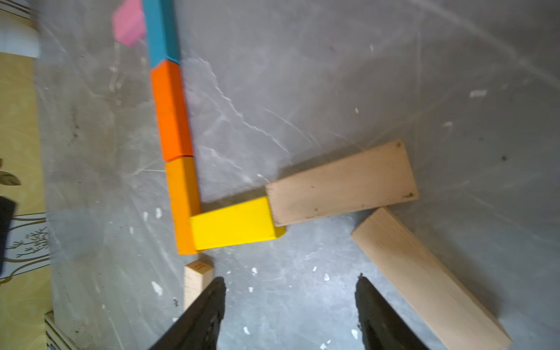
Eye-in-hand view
How big is the orange block near (166, 83) along its longest side?
8.9 centimeters
Could a parallel gripper set to 6 centimeters close around the orange block near (166, 83)? Answer yes or no.
yes
Work out how far the orange block near (166, 83) is from the camera's viewpoint.
19.1 centimeters
Can you tell me whether the yellow block near (240, 224) or the blue block near (158, 12) is closer to the camera?
the yellow block
